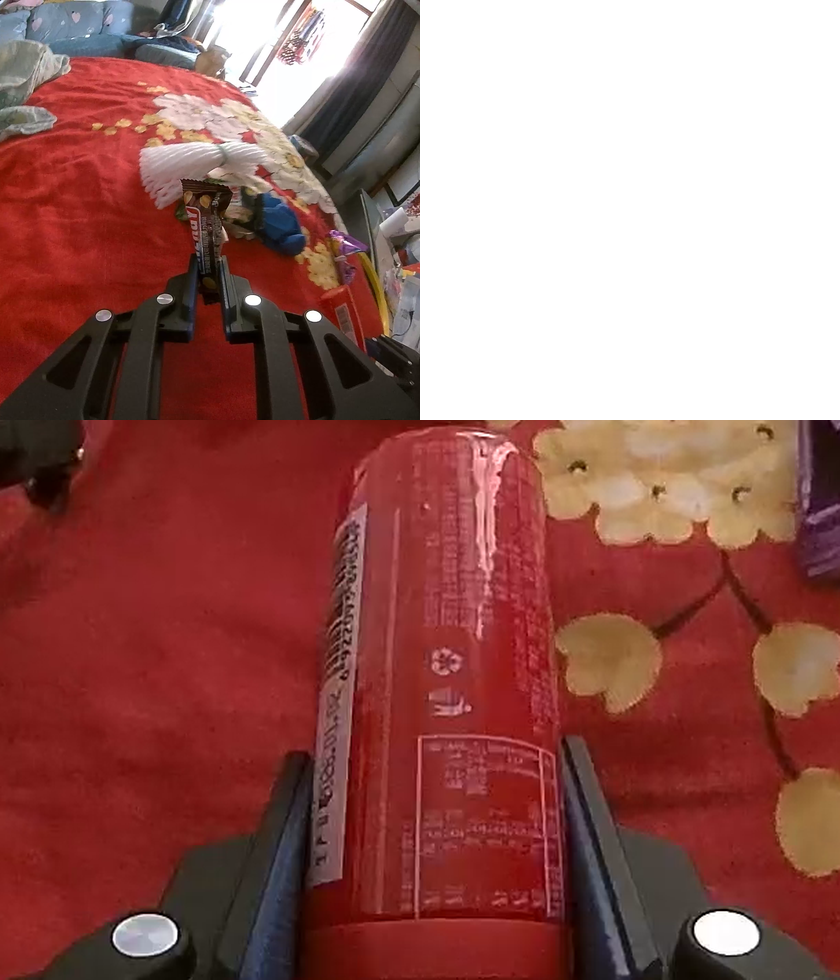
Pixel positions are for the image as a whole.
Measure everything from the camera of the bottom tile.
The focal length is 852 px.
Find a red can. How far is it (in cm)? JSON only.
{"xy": [446, 720], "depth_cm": 10.0}
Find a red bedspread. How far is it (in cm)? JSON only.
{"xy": [13, 693], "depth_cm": 18.1}
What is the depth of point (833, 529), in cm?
13.5
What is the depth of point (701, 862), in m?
0.12
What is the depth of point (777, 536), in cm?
14.6
